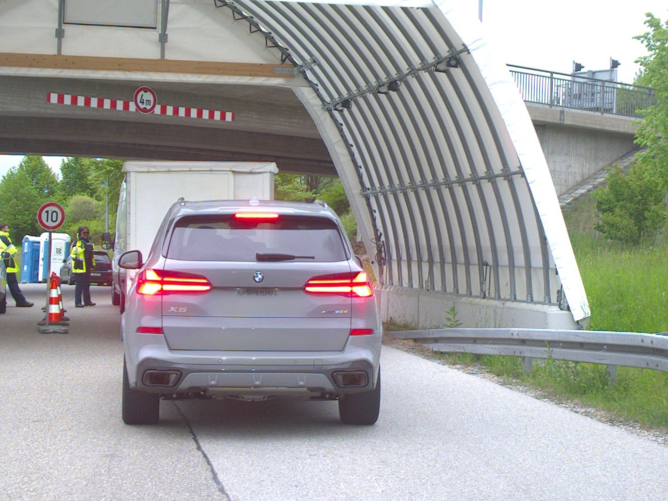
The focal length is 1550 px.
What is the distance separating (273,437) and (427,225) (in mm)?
15739

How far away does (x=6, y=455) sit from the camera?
10.3 meters

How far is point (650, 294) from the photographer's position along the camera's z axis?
2072 centimetres

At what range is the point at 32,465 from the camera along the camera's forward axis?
988 cm

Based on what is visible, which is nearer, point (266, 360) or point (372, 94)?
point (266, 360)

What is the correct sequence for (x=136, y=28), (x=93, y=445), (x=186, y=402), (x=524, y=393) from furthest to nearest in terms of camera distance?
(x=136, y=28) > (x=524, y=393) > (x=186, y=402) > (x=93, y=445)

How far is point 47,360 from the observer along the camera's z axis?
17881 mm

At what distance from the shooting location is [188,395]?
11622mm

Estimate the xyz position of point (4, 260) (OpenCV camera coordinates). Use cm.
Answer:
(-599, 19, 2816)

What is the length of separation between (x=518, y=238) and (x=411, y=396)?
8145mm

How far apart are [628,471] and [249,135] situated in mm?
41018

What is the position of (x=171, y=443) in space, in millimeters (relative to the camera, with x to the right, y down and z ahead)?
(-1159, 1369, 11041)

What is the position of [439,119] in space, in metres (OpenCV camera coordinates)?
(1.63, -2.02, 23.98)

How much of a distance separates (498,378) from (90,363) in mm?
4575

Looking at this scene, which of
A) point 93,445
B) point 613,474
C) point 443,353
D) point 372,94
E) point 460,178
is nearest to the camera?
point 613,474

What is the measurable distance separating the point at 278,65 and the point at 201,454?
63.3 ft

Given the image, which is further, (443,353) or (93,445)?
(443,353)

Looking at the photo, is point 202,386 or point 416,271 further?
point 416,271

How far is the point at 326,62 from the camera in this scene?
91.7 feet

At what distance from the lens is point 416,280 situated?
1120 inches

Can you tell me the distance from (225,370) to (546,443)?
2425 millimetres

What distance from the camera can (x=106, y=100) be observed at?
41.3m

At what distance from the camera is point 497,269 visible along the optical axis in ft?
77.7
